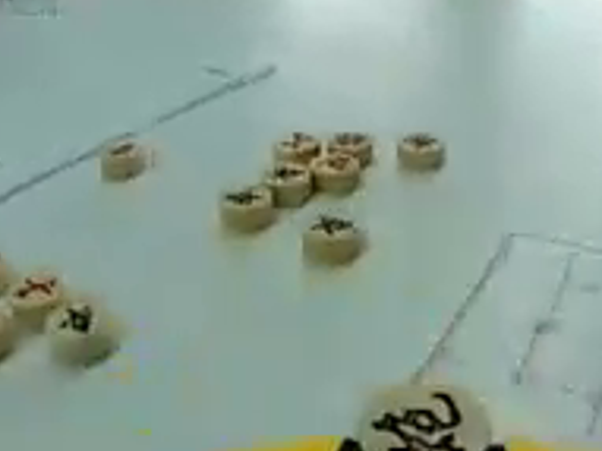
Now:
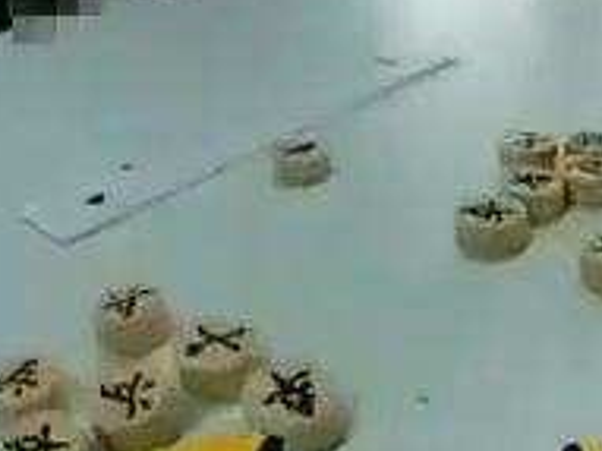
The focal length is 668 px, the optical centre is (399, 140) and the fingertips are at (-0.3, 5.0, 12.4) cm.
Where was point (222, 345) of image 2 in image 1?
[41, 290]
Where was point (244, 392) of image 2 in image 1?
[48, 320]
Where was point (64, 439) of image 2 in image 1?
out of view
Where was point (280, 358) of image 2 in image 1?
[75, 297]
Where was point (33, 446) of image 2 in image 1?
out of view
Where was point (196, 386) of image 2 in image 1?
[21, 317]
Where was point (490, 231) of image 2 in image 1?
[241, 212]
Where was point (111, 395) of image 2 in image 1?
out of view
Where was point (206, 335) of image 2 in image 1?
[31, 284]
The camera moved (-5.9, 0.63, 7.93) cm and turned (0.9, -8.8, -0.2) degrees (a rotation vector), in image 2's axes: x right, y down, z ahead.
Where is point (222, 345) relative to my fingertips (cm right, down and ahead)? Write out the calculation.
Match in image 1: (41, 290)
Lens distortion: too large to triangulate
Depth ≈ 18.0 cm
Right of the camera ≈ -5.1 cm
Down from the camera ≈ 5.9 cm
From the fingertips = (right, down, depth) - fingertips = (-5.1, 5.9, 18.0) - (-0.3, 5.0, 12.4) = (-4.8, 0.9, 5.6) cm
Between the fingers? no
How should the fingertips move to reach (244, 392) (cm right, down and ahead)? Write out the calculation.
Match in image 1: (48, 320)
Lens distortion: too large to triangulate
Depth ≈ 16.3 cm
Right of the camera ≈ -4.1 cm
Down from the camera ≈ 6.6 cm
From the fingertips = (right, down, depth) - fingertips = (-4.1, 6.6, 16.3) - (-0.3, 5.0, 12.4) = (-3.8, 1.6, 3.9) cm
Between the fingers? no
